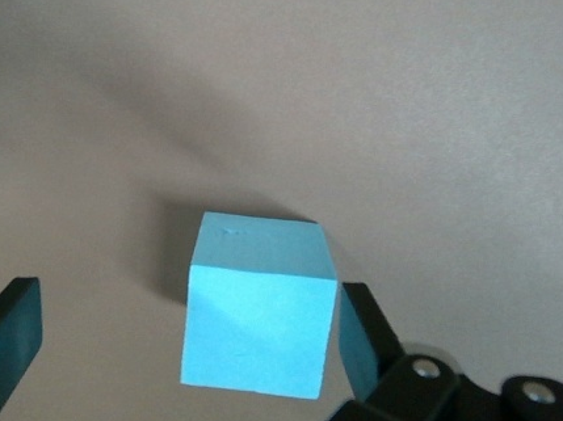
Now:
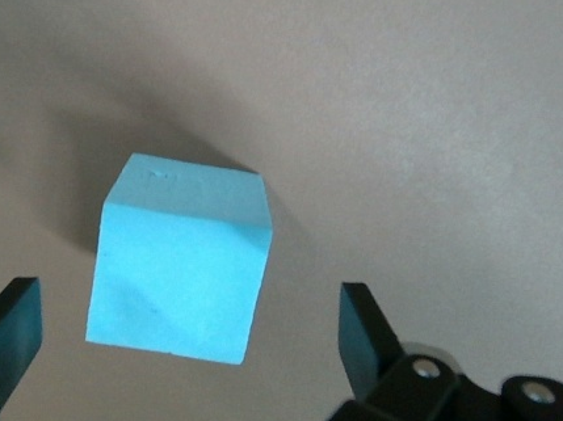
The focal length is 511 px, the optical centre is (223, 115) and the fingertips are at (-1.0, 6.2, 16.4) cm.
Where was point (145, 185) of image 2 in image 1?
[220, 244]
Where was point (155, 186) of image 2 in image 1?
[229, 244]
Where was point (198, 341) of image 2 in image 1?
[278, 380]
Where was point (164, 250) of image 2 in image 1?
[243, 302]
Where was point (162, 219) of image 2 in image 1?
[238, 275]
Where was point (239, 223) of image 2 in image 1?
[307, 275]
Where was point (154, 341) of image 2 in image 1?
[239, 381]
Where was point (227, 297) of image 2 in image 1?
[301, 339]
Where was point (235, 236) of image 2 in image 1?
[304, 286]
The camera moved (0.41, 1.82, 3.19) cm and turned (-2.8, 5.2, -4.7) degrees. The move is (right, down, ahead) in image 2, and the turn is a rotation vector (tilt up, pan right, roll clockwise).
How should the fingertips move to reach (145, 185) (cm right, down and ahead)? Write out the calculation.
Match in image 1: (220, 244)
Lens distortion: small
Without the rotation = (220, 244) rotated by (2.8, -5.2, 4.7) degrees = (164, 216)
Parallax in y = 216 - 185 = 31 px
Pixels from centre = 216 - 115 = 101 px
Depth = (focal length · move down - pixels from centre · move ahead) / parallax = (511 · 1.82 - 101 · 3.19) / 31 = (930.02 - 322.19) / 31 = 607.83 / 31 = 19.6 cm
Right of the camera = (x - centre x) · depth / focal length = (145 - 223) · 19.6 / 511 = -3.0 cm
Down from the camera = (y - centre y) · depth / focal length = (185 - 115) · 19.6 / 511 = 2.7 cm
Offset = (right, down, depth) - fingertips = (-3.0, 2.7, 19.6) - (-1.0, 6.2, 16.4) = (-2.0, -3.5, 3.2) cm
Between the fingers? no
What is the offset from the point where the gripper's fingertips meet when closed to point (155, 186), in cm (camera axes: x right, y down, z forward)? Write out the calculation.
Match in image 1: (229, 244)
Lens distortion: small
Without the rotation = (229, 244) rotated by (2.8, -5.2, 4.7) degrees = (173, 216)
Parallax in y = 216 - 186 = 30 px
Pixels from centre = 216 - 115 = 101 px
Depth = (focal length · move down - pixels from centre · move ahead) / parallax = (511 · 1.82 - 101 · 3.19) / 30 = (930.02 - 322.19) / 30 = 607.83 / 30 = 20.3 cm
Right of the camera = (x - centre x) · depth / focal length = (155 - 223) · 20.3 / 511 = -2.7 cm
Down from the camera = (y - centre y) · depth / focal length = (186 - 115) · 20.3 / 511 = 2.8 cm
Offset = (right, down, depth) - fingertips = (-2.7, 2.8, 20.3) - (-1.0, 6.2, 16.4) = (-1.7, -3.4, 3.9) cm
Between the fingers? no
